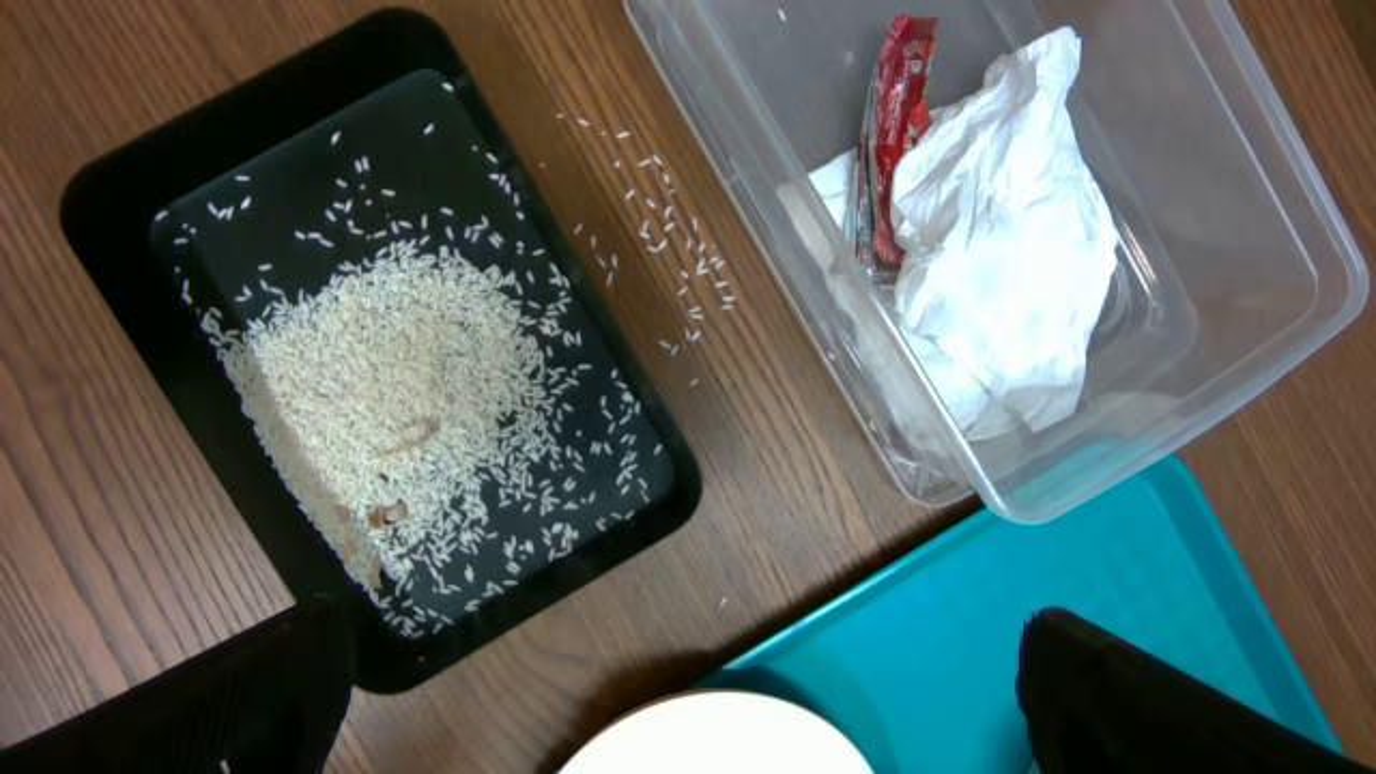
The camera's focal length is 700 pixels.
**how far away is the black tray @ column 108, row 183 from the napkin @ column 1011, row 256
A rough figure will do. Answer in a sentence.**
The distance of the napkin from the black tray is about 41 cm.

**Whats the length of the napkin
A rough figure will do. Answer in a sentence.**
End to end, the napkin spans about 16 cm.

